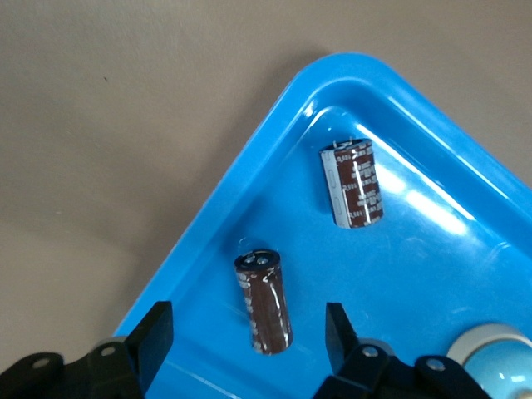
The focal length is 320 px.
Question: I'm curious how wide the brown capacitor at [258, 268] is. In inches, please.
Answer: 0.9 in

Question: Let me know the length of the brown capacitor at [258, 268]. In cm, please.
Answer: 6.7 cm

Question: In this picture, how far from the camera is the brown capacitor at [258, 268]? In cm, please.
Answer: 19.1 cm

